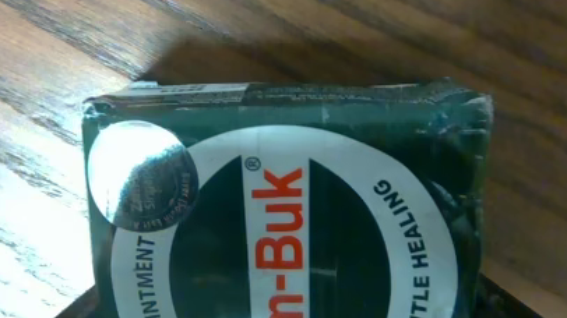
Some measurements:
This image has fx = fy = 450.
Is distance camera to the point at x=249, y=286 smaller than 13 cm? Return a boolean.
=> true
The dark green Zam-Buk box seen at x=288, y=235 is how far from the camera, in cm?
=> about 7 cm
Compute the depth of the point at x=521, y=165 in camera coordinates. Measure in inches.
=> about 4 in
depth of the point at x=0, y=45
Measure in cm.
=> about 9 cm
